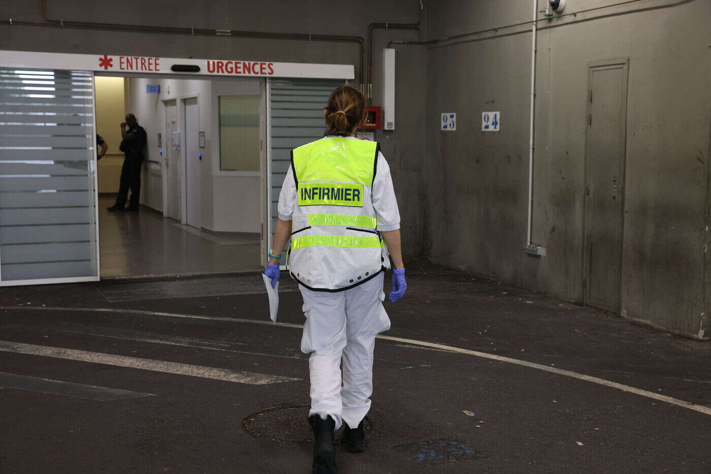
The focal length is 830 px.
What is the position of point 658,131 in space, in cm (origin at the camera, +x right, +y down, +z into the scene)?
(274, -95, 753)

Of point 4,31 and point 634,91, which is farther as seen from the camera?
point 4,31

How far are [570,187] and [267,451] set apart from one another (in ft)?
17.6

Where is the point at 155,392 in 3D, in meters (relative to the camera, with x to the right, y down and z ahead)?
(-1.32, 1.03, 5.49)

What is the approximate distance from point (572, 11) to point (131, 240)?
7.70 metres

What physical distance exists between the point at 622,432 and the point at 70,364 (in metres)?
3.89

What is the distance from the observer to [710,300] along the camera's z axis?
7120mm

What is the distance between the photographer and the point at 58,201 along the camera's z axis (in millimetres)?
9618

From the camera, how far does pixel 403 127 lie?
11.4m

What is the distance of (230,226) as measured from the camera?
45.8 feet

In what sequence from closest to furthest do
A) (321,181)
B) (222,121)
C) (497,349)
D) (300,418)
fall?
(321,181)
(300,418)
(497,349)
(222,121)

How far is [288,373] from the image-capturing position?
600cm

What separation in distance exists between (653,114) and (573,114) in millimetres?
1180

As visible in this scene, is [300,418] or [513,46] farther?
[513,46]

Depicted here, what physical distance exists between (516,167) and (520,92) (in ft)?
2.82

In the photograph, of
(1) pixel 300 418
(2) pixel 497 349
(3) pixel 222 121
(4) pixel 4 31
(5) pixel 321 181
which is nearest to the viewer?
(5) pixel 321 181

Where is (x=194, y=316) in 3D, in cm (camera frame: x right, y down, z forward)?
(-153, 76, 791)

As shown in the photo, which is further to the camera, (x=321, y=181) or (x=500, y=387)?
(x=500, y=387)

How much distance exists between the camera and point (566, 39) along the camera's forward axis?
8733 mm

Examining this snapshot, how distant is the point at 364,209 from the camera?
14.1ft

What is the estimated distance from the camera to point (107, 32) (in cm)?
976

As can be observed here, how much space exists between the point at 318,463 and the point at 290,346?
8.96 feet

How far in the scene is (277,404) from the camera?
17.3 ft
